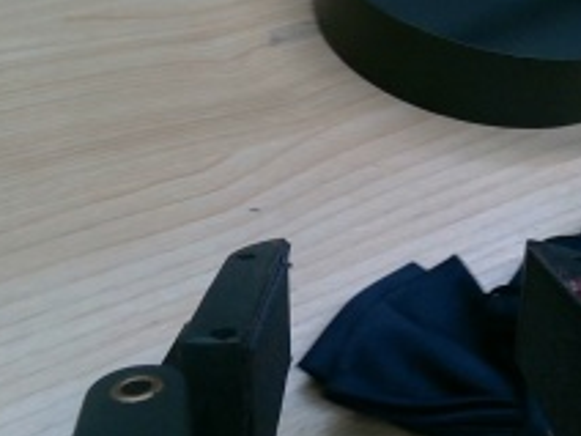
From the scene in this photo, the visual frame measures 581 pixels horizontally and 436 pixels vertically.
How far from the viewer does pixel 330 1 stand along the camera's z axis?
225mm

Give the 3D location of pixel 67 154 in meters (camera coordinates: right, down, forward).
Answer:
(-0.072, -0.020, 0.202)

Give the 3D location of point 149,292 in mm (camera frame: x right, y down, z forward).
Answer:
(-39, 21, 169)

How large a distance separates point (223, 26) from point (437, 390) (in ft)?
0.564

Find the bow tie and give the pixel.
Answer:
(426,344)

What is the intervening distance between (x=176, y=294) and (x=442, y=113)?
11.4cm

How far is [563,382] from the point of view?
0.082m

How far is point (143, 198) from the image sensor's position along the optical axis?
191 millimetres

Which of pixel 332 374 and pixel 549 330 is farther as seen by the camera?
pixel 332 374

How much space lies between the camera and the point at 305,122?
21.2 centimetres

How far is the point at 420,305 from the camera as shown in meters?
0.150

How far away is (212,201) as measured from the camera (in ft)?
0.623

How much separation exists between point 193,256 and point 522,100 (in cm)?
12.1

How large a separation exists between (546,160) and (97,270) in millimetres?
150

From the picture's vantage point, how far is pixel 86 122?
21.2cm

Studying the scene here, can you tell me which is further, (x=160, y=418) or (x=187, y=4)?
(x=187, y=4)

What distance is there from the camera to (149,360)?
15.6cm

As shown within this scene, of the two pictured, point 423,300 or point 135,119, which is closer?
point 423,300
